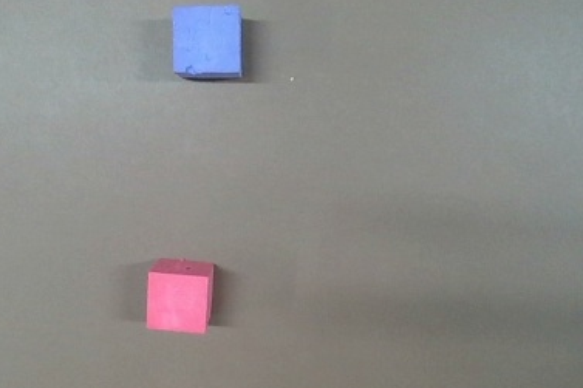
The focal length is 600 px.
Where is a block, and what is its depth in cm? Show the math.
Pixel: (207, 30)
Edges: (207, 6), (207, 78)
Size in the image = 78 - 6 = 72 px
Physical size ≈ 6.3 cm
Distance = focal length * physical size / size in the image = 600 * 6.3 / 72 = 52.5 cm
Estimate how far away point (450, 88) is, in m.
0.60
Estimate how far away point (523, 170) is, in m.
0.61
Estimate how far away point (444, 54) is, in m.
0.59
